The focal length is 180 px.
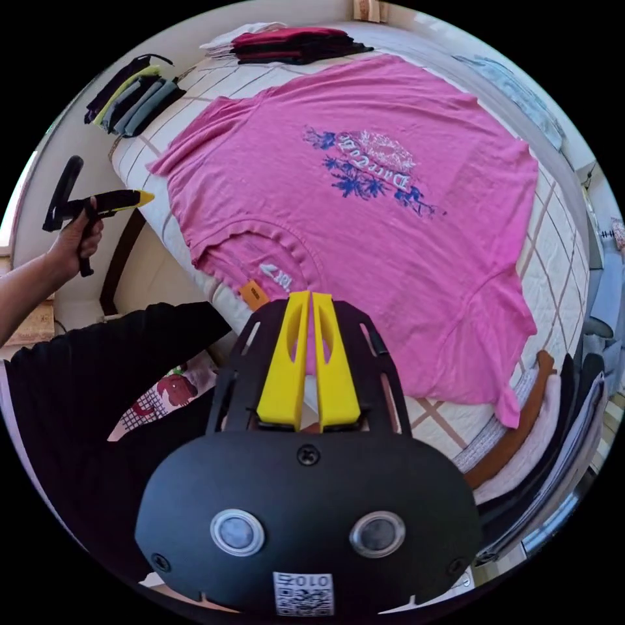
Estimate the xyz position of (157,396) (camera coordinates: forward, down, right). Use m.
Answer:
(0.588, 0.339, -0.692)

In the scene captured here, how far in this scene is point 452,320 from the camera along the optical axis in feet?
0.751

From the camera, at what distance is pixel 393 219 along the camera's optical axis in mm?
226

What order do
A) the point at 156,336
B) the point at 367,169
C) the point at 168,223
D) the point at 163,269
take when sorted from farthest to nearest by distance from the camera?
the point at 163,269, the point at 156,336, the point at 168,223, the point at 367,169

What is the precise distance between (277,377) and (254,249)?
0.756ft

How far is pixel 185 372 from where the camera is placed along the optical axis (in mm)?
590

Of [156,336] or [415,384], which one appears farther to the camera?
[156,336]

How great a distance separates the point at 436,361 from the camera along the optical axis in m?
0.240

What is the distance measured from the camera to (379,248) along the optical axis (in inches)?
9.16

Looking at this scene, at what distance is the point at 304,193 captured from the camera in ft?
0.765

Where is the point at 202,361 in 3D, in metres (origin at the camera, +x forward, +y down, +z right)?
(0.682, 0.180, -0.475)

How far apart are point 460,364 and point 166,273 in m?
1.464

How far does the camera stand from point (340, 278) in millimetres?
244

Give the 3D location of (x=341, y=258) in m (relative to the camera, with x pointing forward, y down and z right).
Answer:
(0.241, -0.083, 0.037)

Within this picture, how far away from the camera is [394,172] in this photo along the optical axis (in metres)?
0.217

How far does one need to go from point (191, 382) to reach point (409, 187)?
848 mm

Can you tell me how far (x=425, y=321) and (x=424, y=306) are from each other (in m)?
0.022

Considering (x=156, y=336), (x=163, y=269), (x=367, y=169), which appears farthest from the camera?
(x=163, y=269)

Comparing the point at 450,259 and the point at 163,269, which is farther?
the point at 163,269

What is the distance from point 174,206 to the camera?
0.249 meters

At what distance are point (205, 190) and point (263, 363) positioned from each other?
1.125ft

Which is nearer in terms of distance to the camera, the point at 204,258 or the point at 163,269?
the point at 204,258

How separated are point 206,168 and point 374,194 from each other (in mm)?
307
